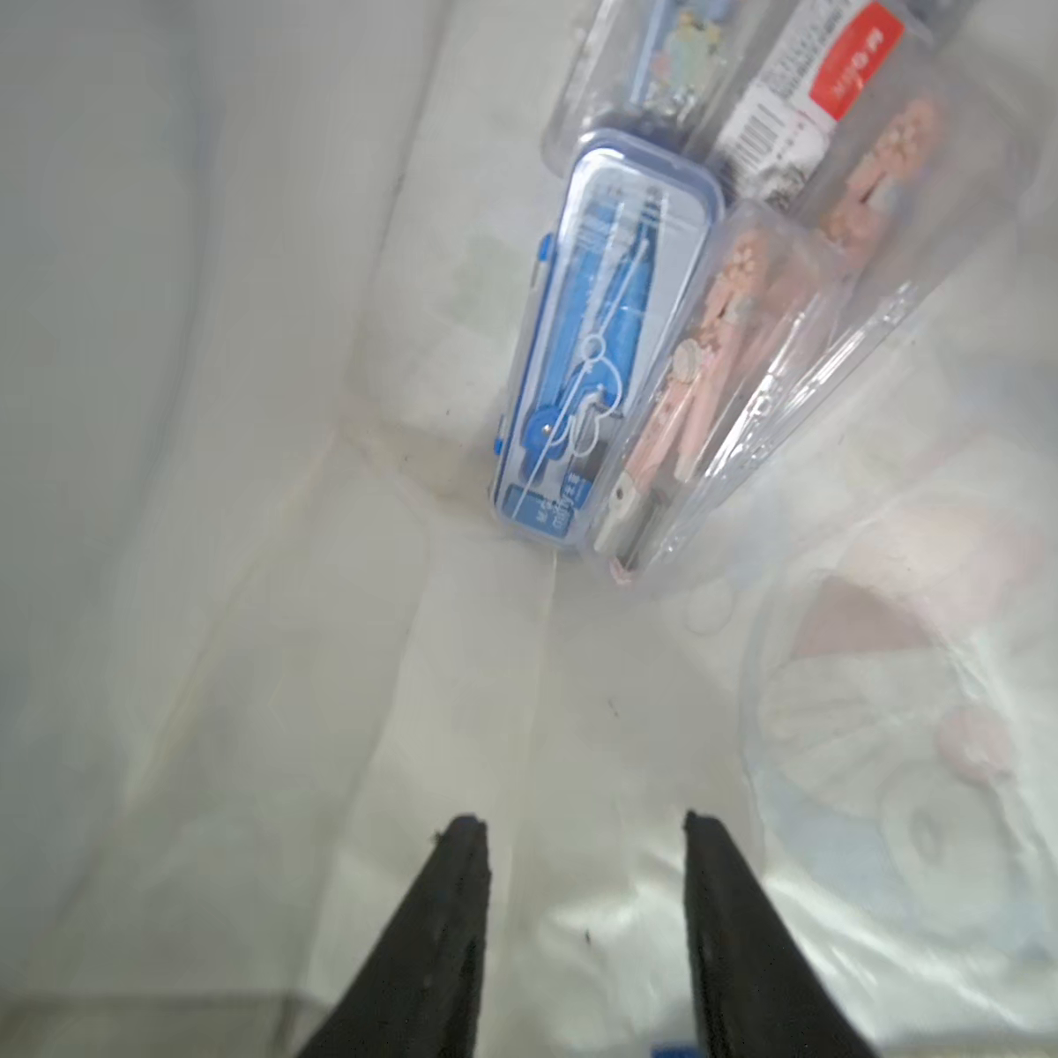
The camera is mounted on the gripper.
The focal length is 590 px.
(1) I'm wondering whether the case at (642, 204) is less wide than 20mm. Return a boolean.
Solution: false
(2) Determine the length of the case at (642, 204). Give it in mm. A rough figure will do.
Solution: 141mm
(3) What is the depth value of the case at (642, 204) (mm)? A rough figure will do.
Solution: 174mm
